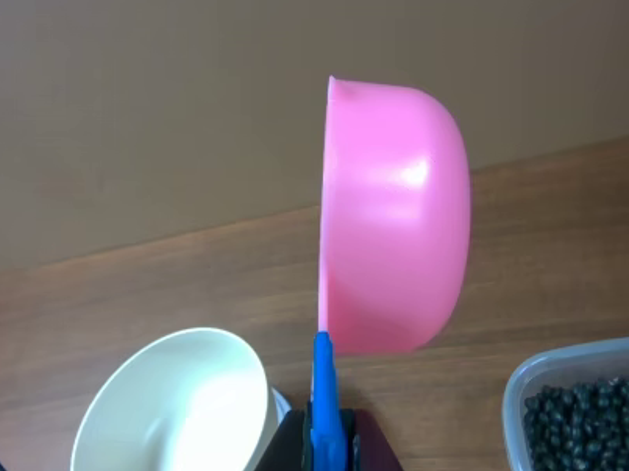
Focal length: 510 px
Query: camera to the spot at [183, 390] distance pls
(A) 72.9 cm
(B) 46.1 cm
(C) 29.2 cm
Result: (B) 46.1 cm
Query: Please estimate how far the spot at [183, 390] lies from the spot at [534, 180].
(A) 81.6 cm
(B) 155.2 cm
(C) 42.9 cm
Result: (C) 42.9 cm
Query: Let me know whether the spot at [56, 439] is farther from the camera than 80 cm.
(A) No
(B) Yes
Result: (A) No
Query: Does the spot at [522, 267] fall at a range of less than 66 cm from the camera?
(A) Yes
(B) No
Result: (A) Yes
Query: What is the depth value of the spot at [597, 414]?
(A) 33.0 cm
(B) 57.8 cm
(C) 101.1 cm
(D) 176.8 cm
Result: (A) 33.0 cm
